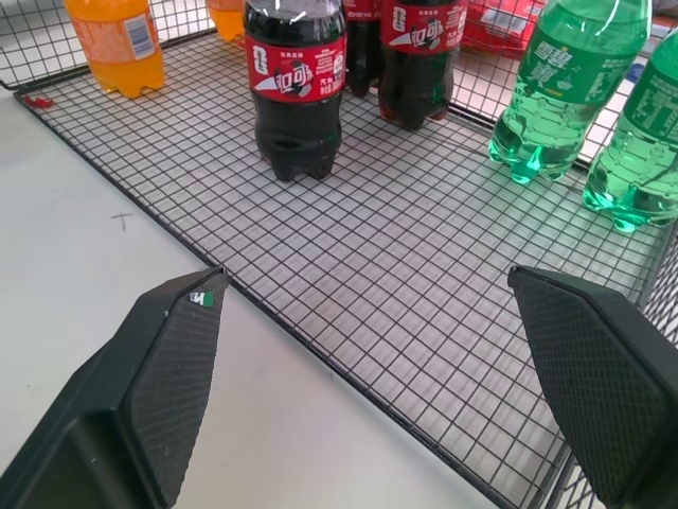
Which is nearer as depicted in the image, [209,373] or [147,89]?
[209,373]

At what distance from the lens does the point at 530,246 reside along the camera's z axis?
0.909 ft

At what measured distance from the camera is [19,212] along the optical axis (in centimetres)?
27.6

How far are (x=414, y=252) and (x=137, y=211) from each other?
18.8cm

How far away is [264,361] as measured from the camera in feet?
0.70

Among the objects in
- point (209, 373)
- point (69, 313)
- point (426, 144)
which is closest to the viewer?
point (209, 373)

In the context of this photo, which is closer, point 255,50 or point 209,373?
point 209,373

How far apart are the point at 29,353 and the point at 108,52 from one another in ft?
0.83

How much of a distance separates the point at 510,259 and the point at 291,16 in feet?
0.64

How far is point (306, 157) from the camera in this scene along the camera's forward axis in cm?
28.7

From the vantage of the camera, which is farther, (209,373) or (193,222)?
(193,222)

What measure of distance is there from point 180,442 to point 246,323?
0.16 meters

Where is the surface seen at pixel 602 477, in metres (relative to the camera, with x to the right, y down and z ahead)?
(0.045, 0.037, 0.069)

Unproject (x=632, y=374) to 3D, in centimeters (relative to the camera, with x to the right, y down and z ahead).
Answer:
(4.5, 1.8, 6.2)

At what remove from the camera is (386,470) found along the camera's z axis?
0.18 m

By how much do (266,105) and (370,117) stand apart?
138 mm

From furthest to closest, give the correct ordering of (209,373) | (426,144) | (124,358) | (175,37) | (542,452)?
(175,37), (426,144), (542,452), (209,373), (124,358)

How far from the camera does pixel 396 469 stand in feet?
0.59

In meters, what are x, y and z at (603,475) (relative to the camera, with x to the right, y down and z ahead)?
(0.045, 0.036, 0.068)

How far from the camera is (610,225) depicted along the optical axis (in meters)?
0.29

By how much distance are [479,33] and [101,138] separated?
0.39m

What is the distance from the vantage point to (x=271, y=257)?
0.26 meters

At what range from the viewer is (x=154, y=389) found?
0.06 meters
